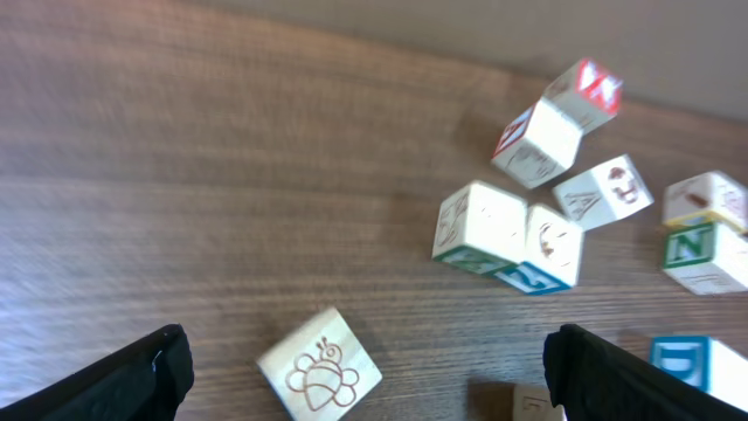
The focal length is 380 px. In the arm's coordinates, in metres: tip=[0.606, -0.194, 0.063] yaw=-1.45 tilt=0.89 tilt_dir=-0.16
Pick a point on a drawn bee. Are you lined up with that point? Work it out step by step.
Drawn bee: pixel (318, 379)
Spot straight below the gripper: (332, 350)
Offset right in the image ≈ -0.004 m
Offset up in the image ≈ -0.010 m
Image right, in the arm's axes = (cos(yaw), sin(yaw)) = (cos(-1.45), sin(-1.45)) = (0.121, -0.993)
Image up, in the arm's axes = (-sin(yaw), cos(yaw)) = (0.993, 0.121)
Move = offset right * image right + offset up * image up = -0.004 * (0.121, -0.993) + (-0.010) * (0.993, 0.121) = (-0.010, 0.003) m
New position = tip + move = (0.606, -0.194) + (-0.010, 0.003) = (0.596, -0.191) m
Distance to move = sqrt((-0.010)^2 + 0.003^2) = 0.010 m
Lined up (within 0.02 m)? 0.010 < 0.02, so yes
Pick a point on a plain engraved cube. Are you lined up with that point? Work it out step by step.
Plain engraved cube: pixel (539, 140)
Spot straight below the gripper: (332, 350)
Offset right in the image ≈ 0.105 m
Offset up in the image ≈ 0.106 m
Image right, in the arm's axes = (cos(yaw), sin(yaw)) = (cos(-1.45), sin(-1.45)) = (0.121, -0.993)
Image up, in the arm's axes = (-sin(yaw), cos(yaw)) = (0.993, 0.121)
Move = offset right * image right + offset up * image up = 0.105 * (0.121, -0.993) + 0.106 * (0.993, 0.121) = (0.118, -0.091) m
New position = tip + move = (0.606, -0.194) + (0.118, -0.091) = (0.724, -0.285) m
Distance to move = sqrt(0.118^2 + (-0.091)^2) = 0.149 m
Lined up (within 0.02 m)? 0.149 >= 0.02, so no
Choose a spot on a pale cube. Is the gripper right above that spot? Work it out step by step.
Pale cube: pixel (586, 89)
Spot straight below the gripper: (332, 350)
Offset right in the image ≈ 0.143 m
Offset up in the image ≈ 0.148 m
Image right, in the arm's axes = (cos(yaw), sin(yaw)) = (cos(-1.45), sin(-1.45)) = (0.121, -0.993)
Image up, in the arm's axes = (-sin(yaw), cos(yaw)) = (0.993, 0.121)
Move = offset right * image right + offset up * image up = 0.143 * (0.121, -0.993) + 0.148 * (0.993, 0.121) = (0.164, -0.124) m
New position = tip + move = (0.606, -0.194) + (0.164, -0.124) = (0.770, -0.318) m
Distance to move = sqrt(0.164^2 + (-0.124)^2) = 0.206 m
Lined up (within 0.02 m)? 0.206 >= 0.02, so no
